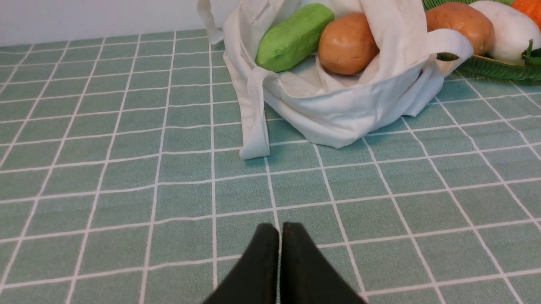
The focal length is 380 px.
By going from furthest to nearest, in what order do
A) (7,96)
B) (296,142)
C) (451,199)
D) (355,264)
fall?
(7,96) > (296,142) > (451,199) > (355,264)

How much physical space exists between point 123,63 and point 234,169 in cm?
24.3

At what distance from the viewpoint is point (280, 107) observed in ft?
1.13

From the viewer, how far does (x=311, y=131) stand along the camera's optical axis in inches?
13.35

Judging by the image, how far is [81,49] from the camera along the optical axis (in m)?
0.51

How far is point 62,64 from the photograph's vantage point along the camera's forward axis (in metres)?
0.48

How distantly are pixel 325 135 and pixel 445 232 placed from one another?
122mm

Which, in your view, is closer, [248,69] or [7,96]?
[248,69]

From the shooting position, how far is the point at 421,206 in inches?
11.72

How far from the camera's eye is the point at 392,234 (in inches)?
10.99

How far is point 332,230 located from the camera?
28.3 cm

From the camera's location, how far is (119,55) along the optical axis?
19.35 inches

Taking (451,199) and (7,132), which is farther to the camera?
(7,132)

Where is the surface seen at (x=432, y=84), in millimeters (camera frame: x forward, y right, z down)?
(375, 157, -71)

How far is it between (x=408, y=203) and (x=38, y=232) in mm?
282

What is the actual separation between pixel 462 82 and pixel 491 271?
0.24 meters

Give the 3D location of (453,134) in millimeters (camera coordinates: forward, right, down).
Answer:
(360, 170, -21)

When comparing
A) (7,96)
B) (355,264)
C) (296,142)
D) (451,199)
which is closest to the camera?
(355,264)

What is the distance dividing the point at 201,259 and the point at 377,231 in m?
0.13

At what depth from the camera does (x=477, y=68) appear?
1.353 feet

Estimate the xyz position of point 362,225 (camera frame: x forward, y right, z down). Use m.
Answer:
(0.285, 0.067, 0.052)

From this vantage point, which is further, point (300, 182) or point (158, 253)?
point (300, 182)

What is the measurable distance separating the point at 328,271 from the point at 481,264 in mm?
221
